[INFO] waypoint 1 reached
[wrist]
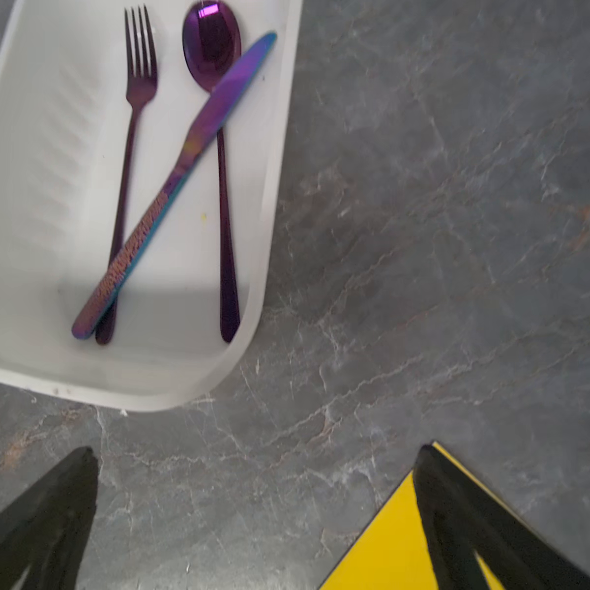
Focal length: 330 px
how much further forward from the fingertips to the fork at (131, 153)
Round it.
18 cm.
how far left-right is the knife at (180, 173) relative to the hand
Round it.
5 cm left.
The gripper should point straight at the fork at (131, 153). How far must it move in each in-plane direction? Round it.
8 cm left and 6 cm up.
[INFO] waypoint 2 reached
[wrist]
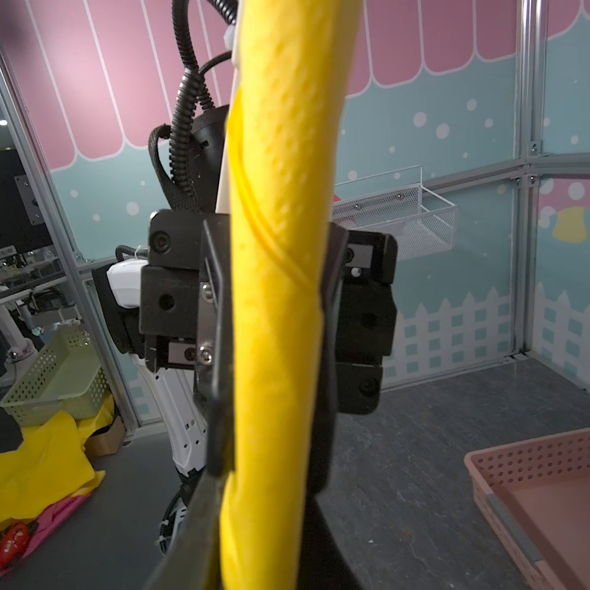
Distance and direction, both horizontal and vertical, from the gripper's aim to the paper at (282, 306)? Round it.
1 cm right and 6 cm up.
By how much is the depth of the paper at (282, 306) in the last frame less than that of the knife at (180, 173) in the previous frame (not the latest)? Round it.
16 cm.
